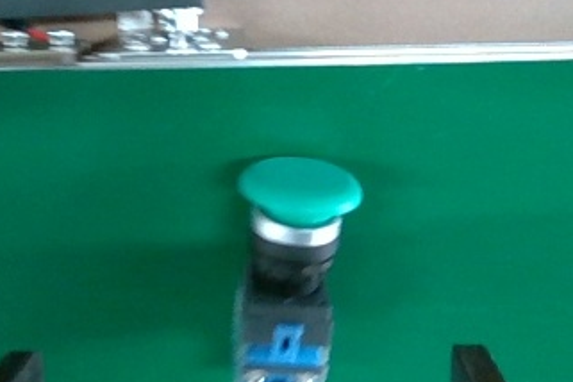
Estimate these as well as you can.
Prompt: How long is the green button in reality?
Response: I make the green button about 4.0 centimeters.

